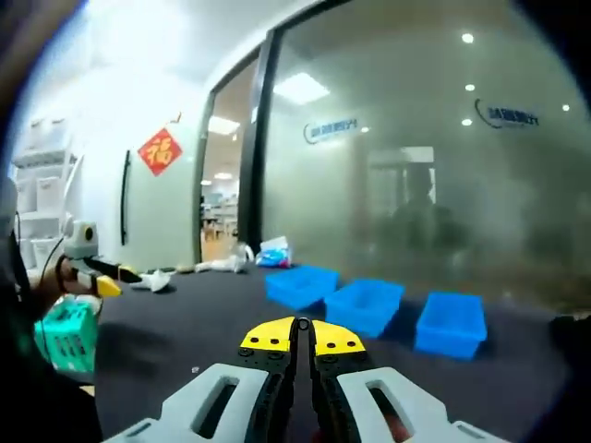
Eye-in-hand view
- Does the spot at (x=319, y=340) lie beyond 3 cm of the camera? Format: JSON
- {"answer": true}
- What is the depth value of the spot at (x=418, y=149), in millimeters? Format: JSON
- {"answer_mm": 458}
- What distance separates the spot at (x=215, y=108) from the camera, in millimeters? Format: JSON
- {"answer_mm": 1518}
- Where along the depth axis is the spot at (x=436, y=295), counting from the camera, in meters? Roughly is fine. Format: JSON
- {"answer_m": 0.33}
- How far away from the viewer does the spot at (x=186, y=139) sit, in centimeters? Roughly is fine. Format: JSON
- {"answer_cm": 142}
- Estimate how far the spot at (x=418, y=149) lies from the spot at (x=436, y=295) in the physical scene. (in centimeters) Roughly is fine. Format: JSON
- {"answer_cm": 39}
